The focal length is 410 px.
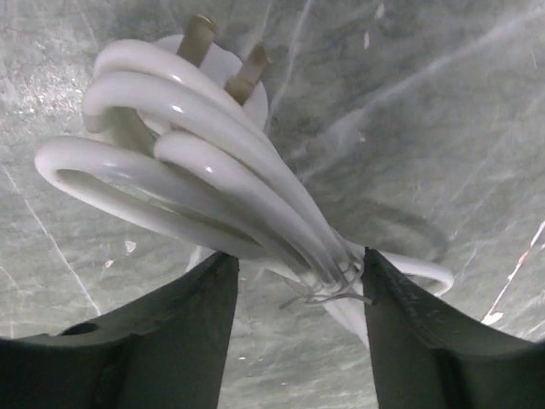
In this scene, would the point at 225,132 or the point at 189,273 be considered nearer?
the point at 225,132

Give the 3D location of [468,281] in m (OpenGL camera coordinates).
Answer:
(0.107, -0.042, -0.211)

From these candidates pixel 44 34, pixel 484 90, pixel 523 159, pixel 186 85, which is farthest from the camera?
pixel 523 159

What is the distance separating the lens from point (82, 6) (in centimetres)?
11.0

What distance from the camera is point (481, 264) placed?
0.660 ft

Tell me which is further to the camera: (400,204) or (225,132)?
(400,204)

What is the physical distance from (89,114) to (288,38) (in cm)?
6.0

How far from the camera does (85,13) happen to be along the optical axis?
0.112m

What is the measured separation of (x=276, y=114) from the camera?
136 mm

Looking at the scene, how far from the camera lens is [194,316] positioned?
0.310 ft

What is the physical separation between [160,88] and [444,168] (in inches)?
4.66

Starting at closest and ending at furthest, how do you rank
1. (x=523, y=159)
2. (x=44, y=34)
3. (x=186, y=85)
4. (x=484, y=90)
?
1. (x=186, y=85)
2. (x=44, y=34)
3. (x=484, y=90)
4. (x=523, y=159)

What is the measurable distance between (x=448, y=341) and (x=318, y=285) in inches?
2.71

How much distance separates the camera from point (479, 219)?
0.179 m

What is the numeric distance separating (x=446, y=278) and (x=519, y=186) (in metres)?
0.054

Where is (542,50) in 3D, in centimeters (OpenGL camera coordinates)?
(9.3, 5.3, -12.9)

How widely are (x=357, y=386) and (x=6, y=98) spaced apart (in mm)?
255

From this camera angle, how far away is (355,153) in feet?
0.487

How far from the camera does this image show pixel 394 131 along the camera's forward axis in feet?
0.473

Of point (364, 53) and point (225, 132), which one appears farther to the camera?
point (364, 53)

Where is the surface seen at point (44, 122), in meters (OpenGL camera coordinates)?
(-0.068, 0.025, -0.130)

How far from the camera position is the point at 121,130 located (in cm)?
9.7

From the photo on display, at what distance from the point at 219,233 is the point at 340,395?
21.3cm
